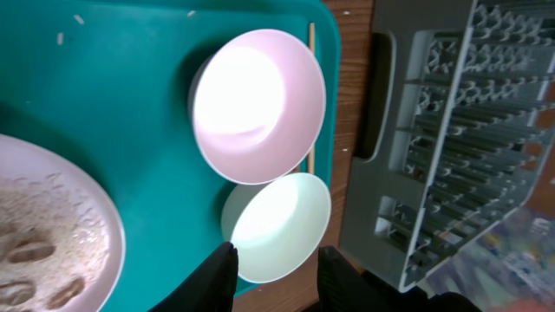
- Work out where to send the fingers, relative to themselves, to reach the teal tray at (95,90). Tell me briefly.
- Estimate: 12.3 centimeters left, 2.9 centimeters up and 11.9 centimeters forward.
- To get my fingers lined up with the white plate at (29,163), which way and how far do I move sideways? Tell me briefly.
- Best guess: 15.6 centimeters left.
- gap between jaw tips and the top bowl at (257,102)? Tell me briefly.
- Estimated at 18.5 centimeters.
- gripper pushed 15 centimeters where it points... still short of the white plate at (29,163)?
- No
